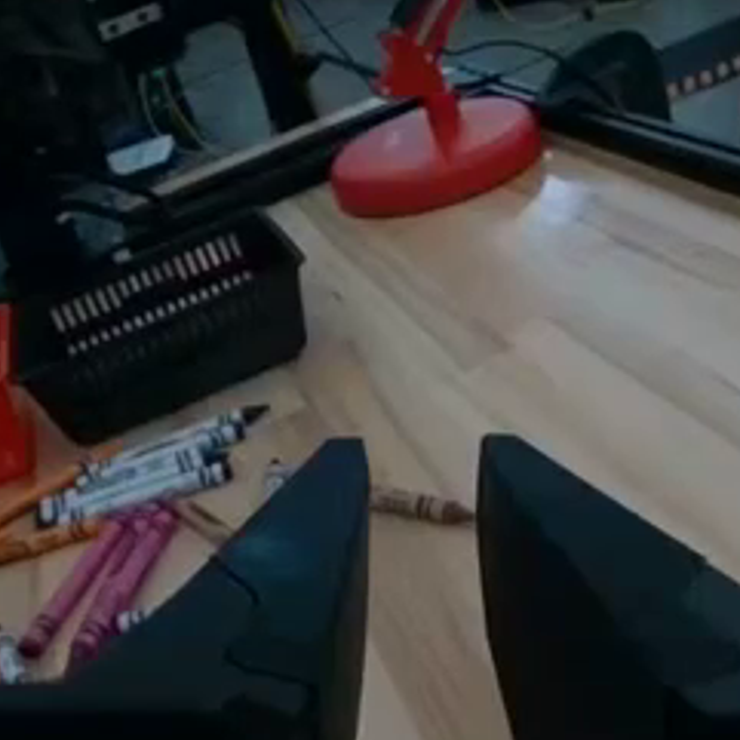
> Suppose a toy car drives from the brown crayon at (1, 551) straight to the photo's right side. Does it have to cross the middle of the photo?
Yes
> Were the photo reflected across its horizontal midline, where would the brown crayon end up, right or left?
Left
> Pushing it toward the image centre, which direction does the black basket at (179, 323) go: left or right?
Right
